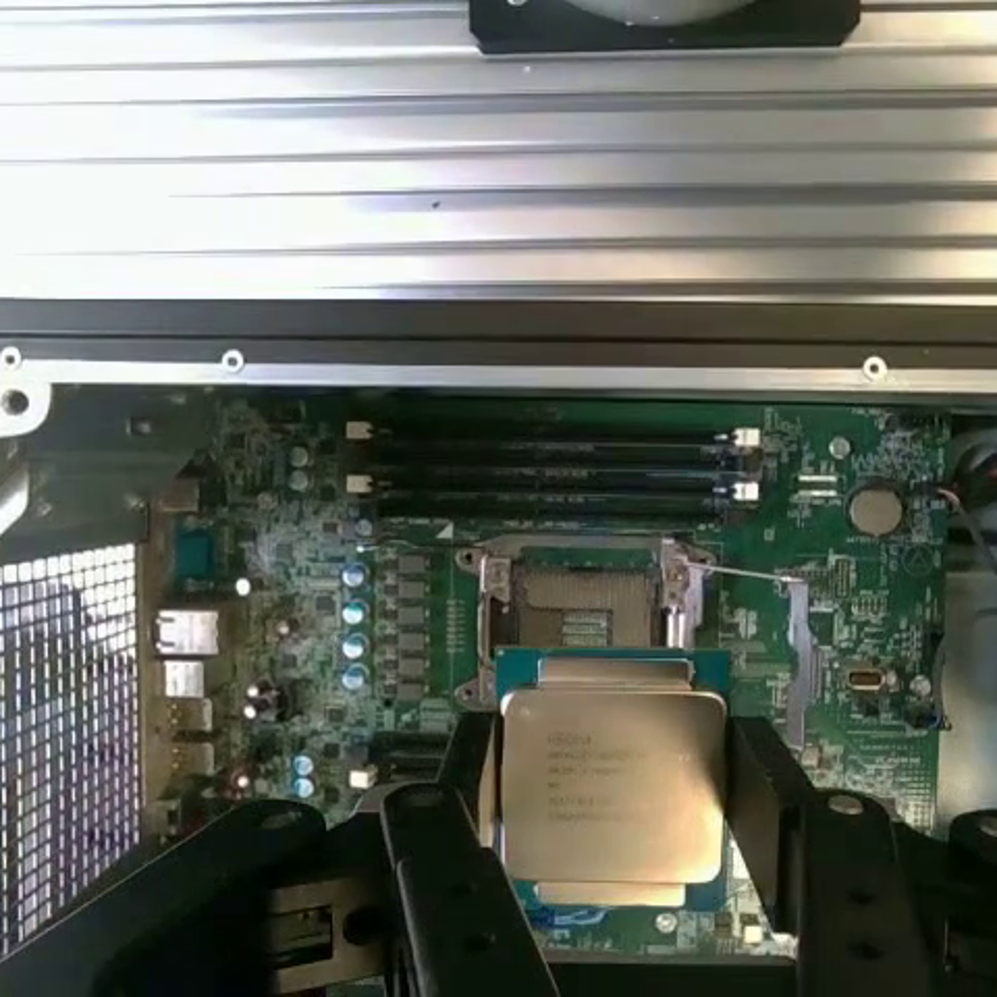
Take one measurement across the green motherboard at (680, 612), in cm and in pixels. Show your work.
Physical span ≈ 28.7 cm
Endpoints: (222, 606), (942, 616)
Apparent span = √((942 − 222)² + (616 − 606)²) = 720 px
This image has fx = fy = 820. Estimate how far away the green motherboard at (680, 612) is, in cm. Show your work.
Depth = focal length × physical span / apparent span = 820 × 28.7 / 720 = 32.7 cm
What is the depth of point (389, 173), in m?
0.34
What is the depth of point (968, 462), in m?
0.33
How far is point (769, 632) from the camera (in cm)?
32.8
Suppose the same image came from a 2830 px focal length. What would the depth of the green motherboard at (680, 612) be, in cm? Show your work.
Depth = focal length × physical span / apparent span = 2830 × 28.7 / 720 = 112.8 cm
